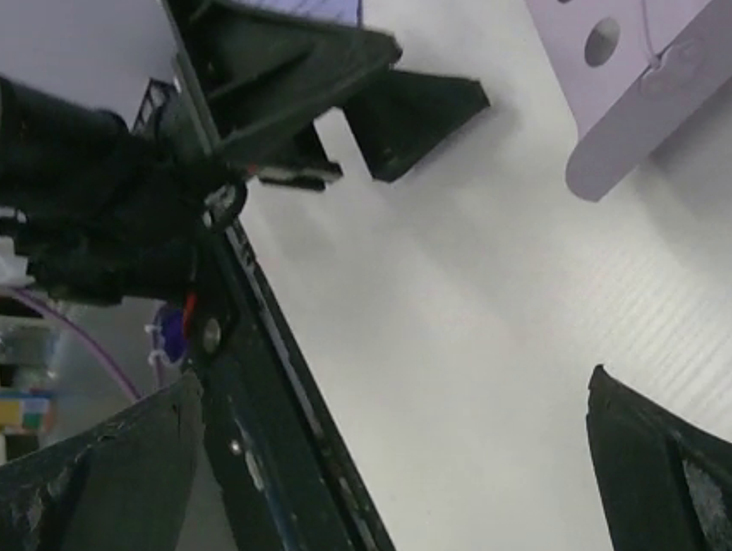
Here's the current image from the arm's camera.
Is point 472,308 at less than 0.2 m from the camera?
no
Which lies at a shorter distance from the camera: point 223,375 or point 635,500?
point 635,500
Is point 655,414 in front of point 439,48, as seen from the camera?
yes
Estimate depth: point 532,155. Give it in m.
approx. 0.33 m
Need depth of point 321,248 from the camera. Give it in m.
approx. 0.48 m
